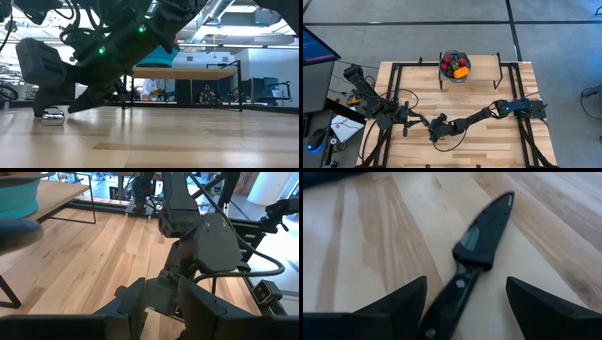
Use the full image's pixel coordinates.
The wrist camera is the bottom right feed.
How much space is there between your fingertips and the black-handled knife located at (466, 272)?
About 8 mm
